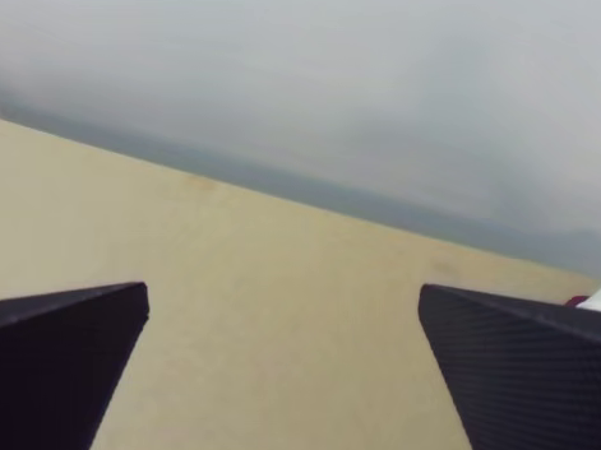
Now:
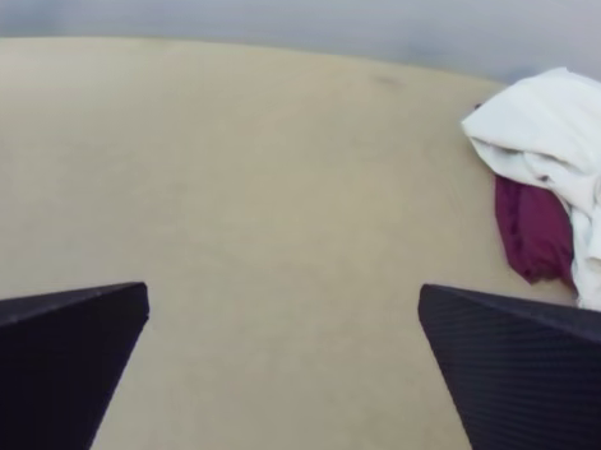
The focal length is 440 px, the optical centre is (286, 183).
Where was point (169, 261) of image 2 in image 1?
out of view
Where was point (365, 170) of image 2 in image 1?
[417, 395]
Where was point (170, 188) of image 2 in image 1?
[217, 399]
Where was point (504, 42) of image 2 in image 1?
[571, 205]
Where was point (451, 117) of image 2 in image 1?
hidden
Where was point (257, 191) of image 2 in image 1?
[307, 416]
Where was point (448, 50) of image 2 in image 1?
[512, 207]
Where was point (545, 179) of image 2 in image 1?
hidden
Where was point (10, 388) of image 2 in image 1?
on the gripper
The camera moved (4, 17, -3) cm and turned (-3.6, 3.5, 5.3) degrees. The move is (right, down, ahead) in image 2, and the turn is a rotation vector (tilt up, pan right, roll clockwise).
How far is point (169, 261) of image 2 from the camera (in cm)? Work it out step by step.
Same point in image 1: out of view, so can't triangulate
Depth by eye: about 33.7 cm
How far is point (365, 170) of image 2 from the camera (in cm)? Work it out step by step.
Same point in image 1: (417, 395)
Lens distortion: too large to triangulate
Depth by eye: about 39.9 cm
